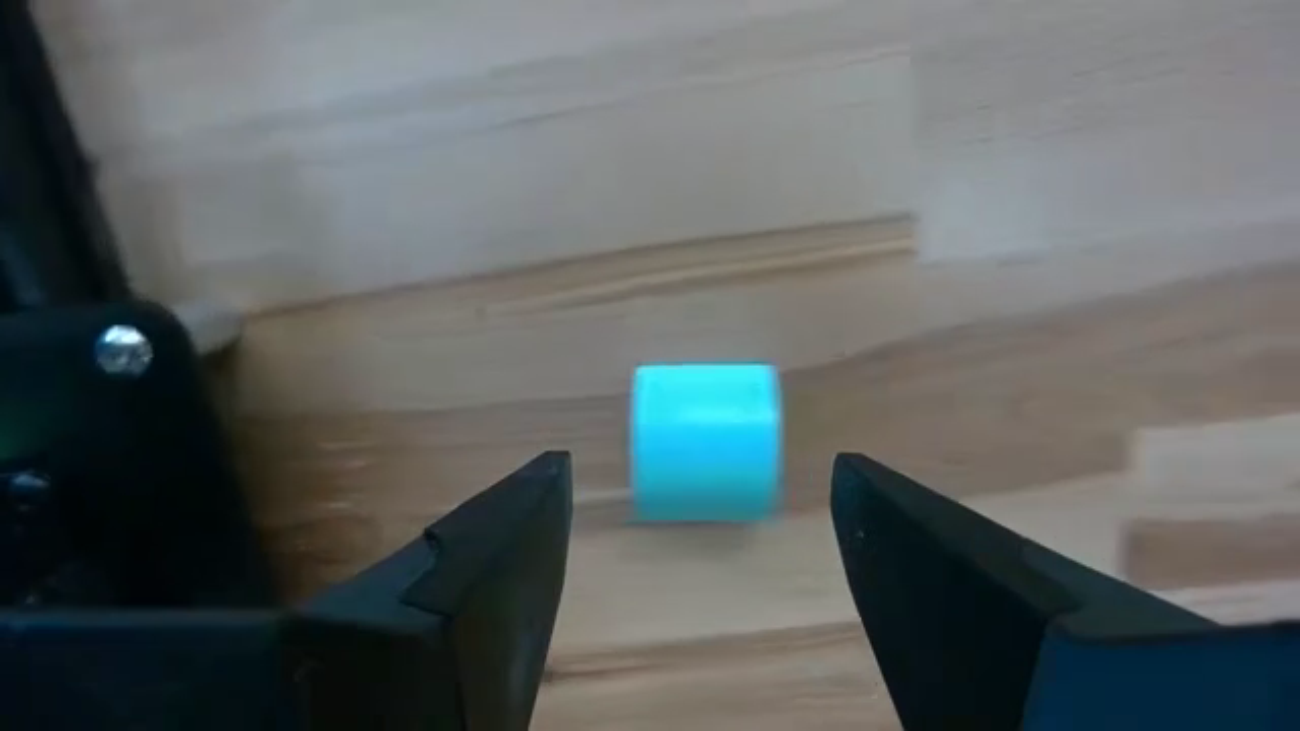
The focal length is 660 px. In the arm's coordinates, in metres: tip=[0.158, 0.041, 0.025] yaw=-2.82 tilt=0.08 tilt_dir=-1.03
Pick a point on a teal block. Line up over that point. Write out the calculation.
Teal block: at (707, 439)
Going straight down, the gripper lands at: (708, 439)
Offset right in the image: about 0.000 m
Offset up in the image: about 0.000 m
Image right, in the arm's axes = (cos(yaw), sin(yaw)) = (cos(-2.82), sin(-2.82)) = (-0.949, -0.316)
Image up, in the arm's axes = (-sin(yaw), cos(yaw)) = (0.316, -0.949)
Move = offset right * image right + offset up * image up = 0.000 * (-0.949, -0.316) + 0.000 * (0.316, -0.949) = (0.000, 0.000) m
Target = tip + move = (0.158, 0.041) + (0.000, 0.000) = (0.158, 0.041) m
Distance to move = sqrt(0.000^2 + 0.000^2) = 0.000 m
Already lined up (within 0.02 m)? 0.000 < 0.02, so yes
